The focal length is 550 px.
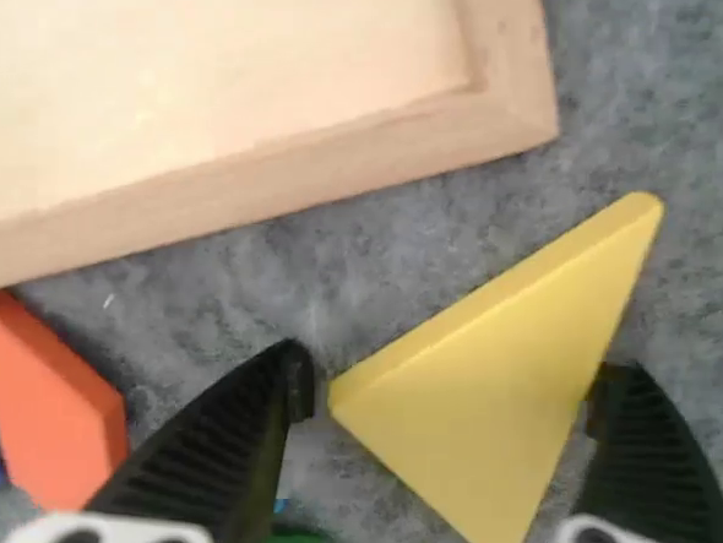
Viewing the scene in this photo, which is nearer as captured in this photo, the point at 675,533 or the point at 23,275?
the point at 675,533

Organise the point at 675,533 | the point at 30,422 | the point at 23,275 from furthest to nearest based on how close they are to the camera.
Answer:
1. the point at 30,422
2. the point at 23,275
3. the point at 675,533

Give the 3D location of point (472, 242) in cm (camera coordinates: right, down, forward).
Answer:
(2.0, -0.5, 10.1)

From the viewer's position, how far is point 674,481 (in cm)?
8.4

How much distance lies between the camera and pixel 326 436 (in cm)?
12.6

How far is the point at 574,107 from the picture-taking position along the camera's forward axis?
8.8 centimetres

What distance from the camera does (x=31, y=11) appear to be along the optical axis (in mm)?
84

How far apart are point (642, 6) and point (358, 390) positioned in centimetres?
8.3

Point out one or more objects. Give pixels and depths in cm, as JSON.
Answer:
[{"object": "yellow triangle", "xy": [498, 385], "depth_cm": 11.1}]

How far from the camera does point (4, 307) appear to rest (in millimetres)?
111

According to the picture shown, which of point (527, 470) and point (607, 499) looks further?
point (527, 470)

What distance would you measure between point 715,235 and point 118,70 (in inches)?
4.08

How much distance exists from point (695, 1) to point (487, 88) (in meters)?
0.033

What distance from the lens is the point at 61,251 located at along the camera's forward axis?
0.316 feet

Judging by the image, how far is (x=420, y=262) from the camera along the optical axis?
0.104 metres

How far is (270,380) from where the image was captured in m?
0.106

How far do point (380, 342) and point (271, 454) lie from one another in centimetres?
3.1

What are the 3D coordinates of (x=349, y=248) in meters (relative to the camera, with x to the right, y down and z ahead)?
(-0.002, -0.004, 0.103)
